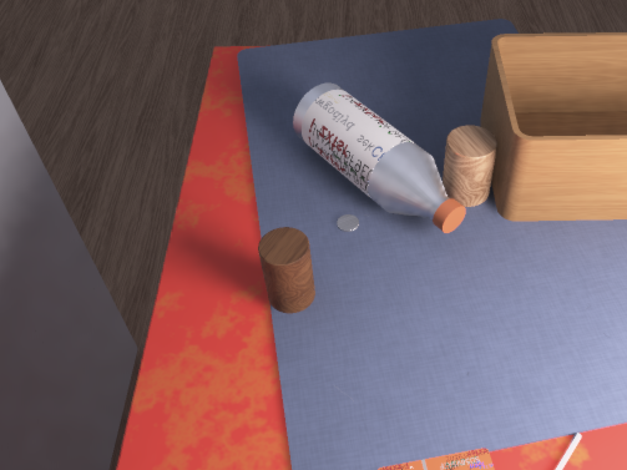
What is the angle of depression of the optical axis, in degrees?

Roughly 48 degrees.

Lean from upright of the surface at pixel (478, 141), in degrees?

Roughly 90 degrees.

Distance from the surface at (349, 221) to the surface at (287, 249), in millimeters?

Roughly 124 millimeters.

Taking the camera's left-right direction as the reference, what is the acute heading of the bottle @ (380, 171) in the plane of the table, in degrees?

Roughly 54 degrees.

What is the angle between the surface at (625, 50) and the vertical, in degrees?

Roughly 0 degrees.

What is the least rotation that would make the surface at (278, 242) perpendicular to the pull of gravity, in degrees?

Roughly 0 degrees.

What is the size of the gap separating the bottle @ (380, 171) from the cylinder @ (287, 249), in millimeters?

Roughly 97 millimeters.

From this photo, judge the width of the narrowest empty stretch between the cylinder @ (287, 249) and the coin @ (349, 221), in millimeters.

Roughly 67 millimeters.

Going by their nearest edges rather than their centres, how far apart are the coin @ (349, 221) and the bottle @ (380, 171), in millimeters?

Roughly 24 millimeters.

